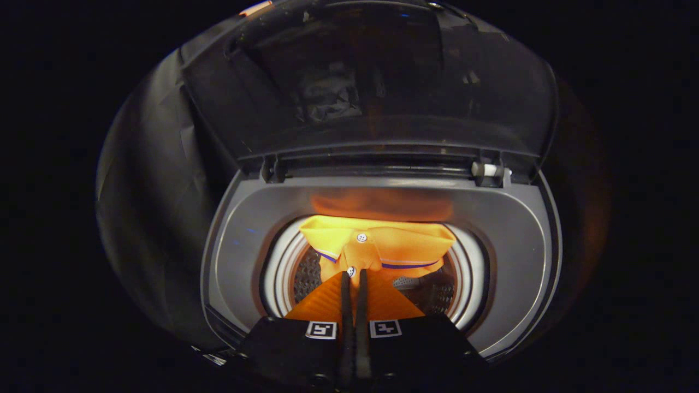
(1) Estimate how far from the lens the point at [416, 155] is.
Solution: Roughly 13.7 centimetres from the viewpoint.
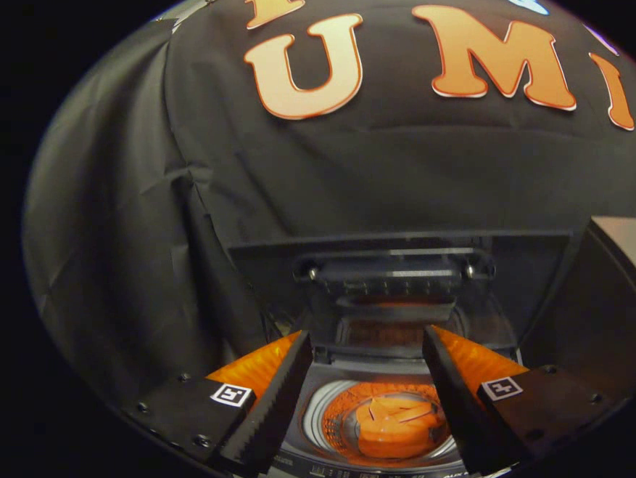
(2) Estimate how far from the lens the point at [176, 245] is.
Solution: Roughly 62.7 centimetres from the viewpoint.
